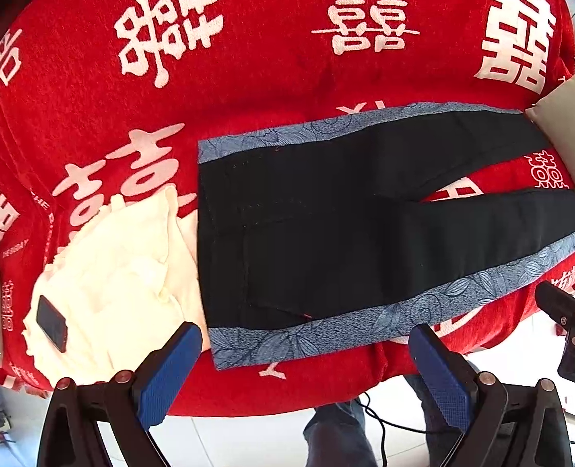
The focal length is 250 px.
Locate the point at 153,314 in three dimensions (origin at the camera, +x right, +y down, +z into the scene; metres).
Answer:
(-0.204, 0.118, 0.320)

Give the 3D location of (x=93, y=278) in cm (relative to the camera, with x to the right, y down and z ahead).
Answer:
(-36.6, 7.5, 35.6)

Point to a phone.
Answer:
(51, 323)

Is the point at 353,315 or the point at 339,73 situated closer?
the point at 353,315

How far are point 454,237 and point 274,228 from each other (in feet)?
0.859

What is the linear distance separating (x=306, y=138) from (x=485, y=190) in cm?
33.2

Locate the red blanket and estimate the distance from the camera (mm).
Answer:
[261,83], 382 mm

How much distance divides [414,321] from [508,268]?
19.0 centimetres

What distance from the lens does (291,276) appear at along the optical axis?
321mm

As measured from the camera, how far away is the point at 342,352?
305mm

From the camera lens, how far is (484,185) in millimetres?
331

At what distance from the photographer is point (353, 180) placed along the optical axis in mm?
362

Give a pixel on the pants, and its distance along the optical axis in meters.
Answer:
[322, 227], 0.342 meters

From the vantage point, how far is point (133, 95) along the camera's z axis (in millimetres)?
329

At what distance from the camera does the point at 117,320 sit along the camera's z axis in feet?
1.057

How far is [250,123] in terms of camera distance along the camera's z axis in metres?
0.444

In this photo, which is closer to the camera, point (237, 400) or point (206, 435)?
point (237, 400)

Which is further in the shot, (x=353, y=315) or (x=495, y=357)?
(x=495, y=357)

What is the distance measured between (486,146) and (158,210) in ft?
2.048

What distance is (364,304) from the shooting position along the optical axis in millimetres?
296
